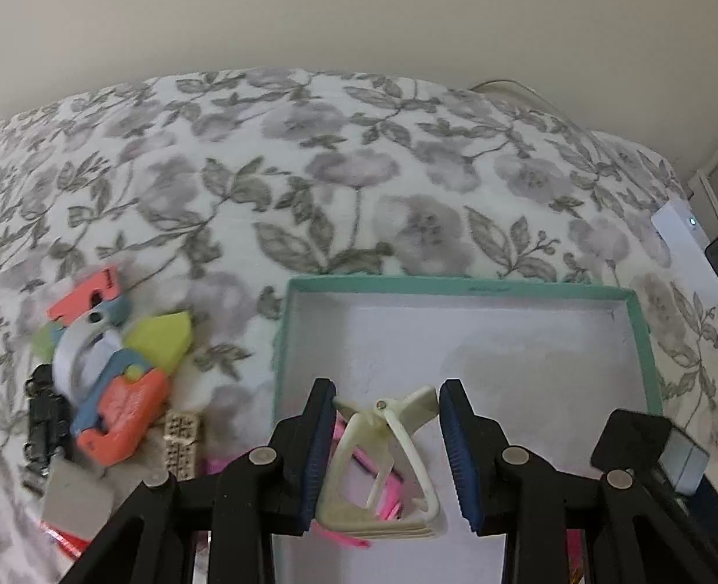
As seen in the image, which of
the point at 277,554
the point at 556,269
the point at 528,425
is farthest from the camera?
the point at 556,269

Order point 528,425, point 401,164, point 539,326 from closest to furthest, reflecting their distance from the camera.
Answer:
point 528,425 → point 539,326 → point 401,164

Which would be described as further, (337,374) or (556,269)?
(556,269)

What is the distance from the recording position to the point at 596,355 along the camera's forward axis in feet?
0.670

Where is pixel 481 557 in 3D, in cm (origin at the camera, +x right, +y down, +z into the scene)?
(6.5, 14.7, 14.9)

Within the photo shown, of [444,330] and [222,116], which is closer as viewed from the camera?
[444,330]

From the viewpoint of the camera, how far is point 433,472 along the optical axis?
0.173 m

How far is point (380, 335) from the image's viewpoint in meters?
0.208

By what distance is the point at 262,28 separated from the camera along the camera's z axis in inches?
12.64

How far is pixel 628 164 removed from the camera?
30.9 centimetres

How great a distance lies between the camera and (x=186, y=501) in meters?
0.065

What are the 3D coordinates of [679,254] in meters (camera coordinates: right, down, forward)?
(0.316, -0.039, 0.246)

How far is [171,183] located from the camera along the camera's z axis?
10.32 inches

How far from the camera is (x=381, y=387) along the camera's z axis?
7.64 inches

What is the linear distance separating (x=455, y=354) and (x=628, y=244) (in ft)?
0.681

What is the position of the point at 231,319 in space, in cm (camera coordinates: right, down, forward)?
(-8.0, 1.7, 21.3)

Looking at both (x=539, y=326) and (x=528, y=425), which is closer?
(x=528, y=425)

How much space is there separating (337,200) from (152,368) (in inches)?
6.66

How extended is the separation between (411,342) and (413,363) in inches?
0.50

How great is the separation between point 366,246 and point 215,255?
0.105 m

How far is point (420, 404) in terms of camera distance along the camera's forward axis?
116 millimetres

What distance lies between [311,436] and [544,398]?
167 mm

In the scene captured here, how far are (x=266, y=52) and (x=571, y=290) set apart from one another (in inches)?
16.01
